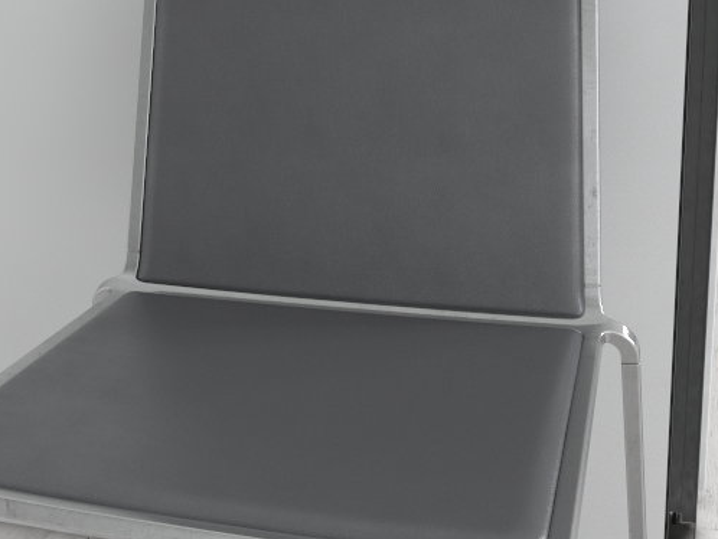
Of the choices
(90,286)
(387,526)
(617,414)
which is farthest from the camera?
(90,286)

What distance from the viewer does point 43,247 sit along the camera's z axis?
150 cm

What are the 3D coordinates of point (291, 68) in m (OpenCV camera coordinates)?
(-0.06, -0.19, 1.18)

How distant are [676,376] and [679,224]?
249 millimetres

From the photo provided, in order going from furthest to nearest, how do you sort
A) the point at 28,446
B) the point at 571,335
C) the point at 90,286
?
the point at 90,286
the point at 571,335
the point at 28,446

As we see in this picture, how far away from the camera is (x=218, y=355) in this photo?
108 cm

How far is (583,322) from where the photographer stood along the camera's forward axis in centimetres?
114

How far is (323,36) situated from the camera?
1.17 metres

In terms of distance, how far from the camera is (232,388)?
1014 mm

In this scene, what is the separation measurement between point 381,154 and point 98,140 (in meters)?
0.41

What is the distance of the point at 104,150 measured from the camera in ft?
4.70

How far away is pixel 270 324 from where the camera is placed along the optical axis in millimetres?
1143

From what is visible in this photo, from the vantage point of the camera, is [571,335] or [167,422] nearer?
[167,422]

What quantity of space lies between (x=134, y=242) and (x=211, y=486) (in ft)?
1.44

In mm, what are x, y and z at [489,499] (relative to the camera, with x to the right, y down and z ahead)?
(82, 146, 848)

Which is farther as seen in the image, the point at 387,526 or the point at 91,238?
the point at 91,238

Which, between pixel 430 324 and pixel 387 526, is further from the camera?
pixel 430 324

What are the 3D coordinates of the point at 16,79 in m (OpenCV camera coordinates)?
(-0.39, -0.22, 1.43)

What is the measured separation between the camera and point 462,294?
1.17 metres

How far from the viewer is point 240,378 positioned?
1.03 meters

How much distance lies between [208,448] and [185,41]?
453 millimetres

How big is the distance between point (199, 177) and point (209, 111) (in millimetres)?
65

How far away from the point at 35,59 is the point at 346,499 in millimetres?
772
